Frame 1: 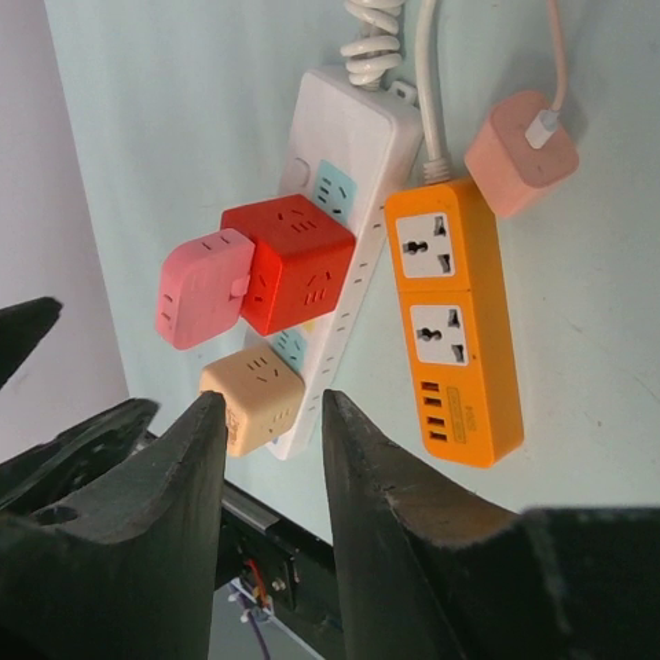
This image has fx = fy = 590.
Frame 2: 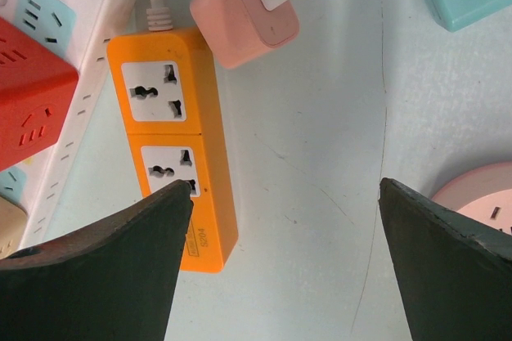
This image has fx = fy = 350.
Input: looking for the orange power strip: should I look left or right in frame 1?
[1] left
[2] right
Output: [2]
